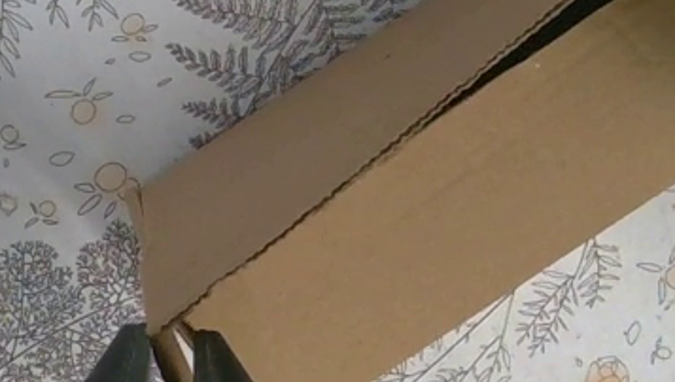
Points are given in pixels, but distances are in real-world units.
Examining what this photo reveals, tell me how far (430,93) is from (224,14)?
115 millimetres

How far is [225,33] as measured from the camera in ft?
0.91

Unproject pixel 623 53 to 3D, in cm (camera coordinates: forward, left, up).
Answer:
(20.0, -6.3, 3.1)

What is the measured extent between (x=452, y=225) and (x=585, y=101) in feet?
0.14

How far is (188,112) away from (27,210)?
6.5 cm

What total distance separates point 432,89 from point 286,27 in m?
0.11

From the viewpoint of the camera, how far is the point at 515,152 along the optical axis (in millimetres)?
196

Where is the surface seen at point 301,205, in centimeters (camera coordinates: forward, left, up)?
(16.8, 0.8, -0.3)

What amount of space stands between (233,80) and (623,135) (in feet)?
0.42

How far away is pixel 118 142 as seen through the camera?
272 millimetres

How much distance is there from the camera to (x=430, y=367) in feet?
0.98

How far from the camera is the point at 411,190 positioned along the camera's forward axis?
189 millimetres

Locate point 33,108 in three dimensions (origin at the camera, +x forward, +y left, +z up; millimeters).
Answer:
(265, 104, 28)

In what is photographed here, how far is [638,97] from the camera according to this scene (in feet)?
0.67

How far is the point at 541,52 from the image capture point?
194 mm

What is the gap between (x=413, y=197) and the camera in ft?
0.62

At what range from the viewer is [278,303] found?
182 mm
